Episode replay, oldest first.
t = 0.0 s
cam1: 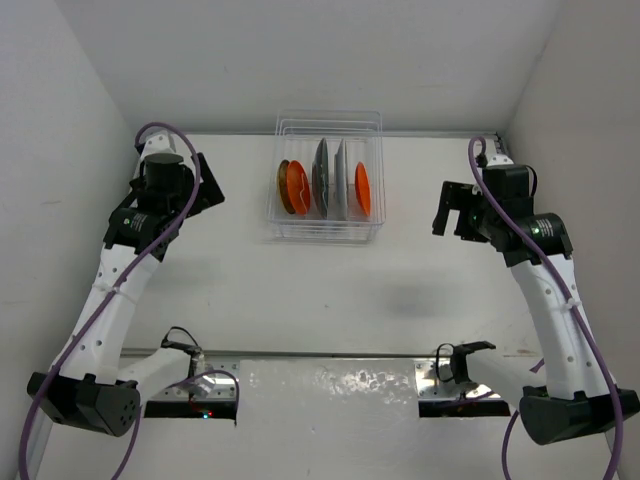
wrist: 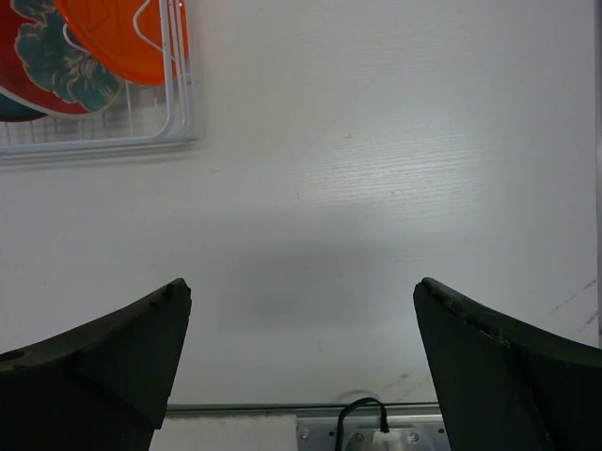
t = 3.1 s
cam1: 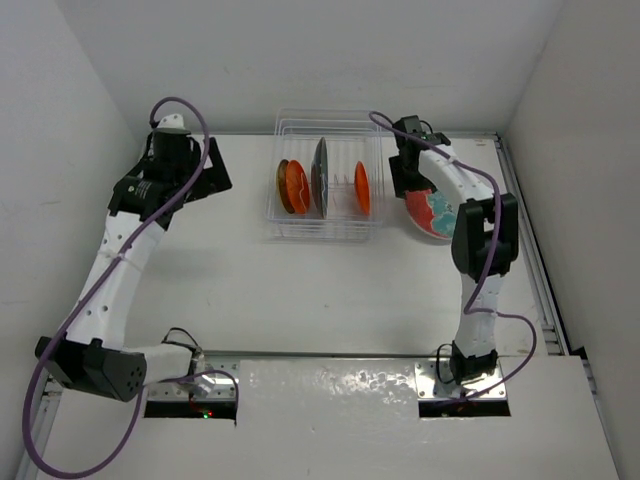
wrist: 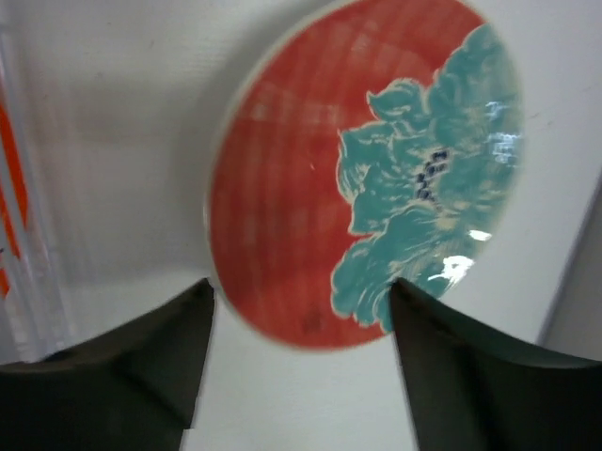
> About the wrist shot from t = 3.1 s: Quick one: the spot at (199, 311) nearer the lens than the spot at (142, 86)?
Yep
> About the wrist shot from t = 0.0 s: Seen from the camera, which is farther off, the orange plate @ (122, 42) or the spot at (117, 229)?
Ranking the orange plate @ (122, 42) and the spot at (117, 229) by depth, the farther comes out as the spot at (117, 229).
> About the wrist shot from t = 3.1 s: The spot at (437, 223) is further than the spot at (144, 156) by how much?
Subtracting the depth of the spot at (144, 156) from that of the spot at (437, 223) gives 2.2 in.
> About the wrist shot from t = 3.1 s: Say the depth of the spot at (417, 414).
The depth of the spot at (417, 414) is 4.5 in.
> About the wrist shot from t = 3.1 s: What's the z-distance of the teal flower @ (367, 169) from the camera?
The teal flower @ (367, 169) sits 8.6 in from the camera.
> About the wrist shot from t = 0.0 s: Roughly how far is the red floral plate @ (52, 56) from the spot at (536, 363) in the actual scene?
A string stretched from the red floral plate @ (52, 56) to the spot at (536, 363) would measure 18.2 in.
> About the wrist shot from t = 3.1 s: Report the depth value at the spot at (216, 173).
From where the picture was taken, the spot at (216, 173) is about 7.5 in away.
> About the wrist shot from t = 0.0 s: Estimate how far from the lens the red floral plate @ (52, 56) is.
Relative to the camera, the red floral plate @ (52, 56) sits at a depth of 14.4 in.
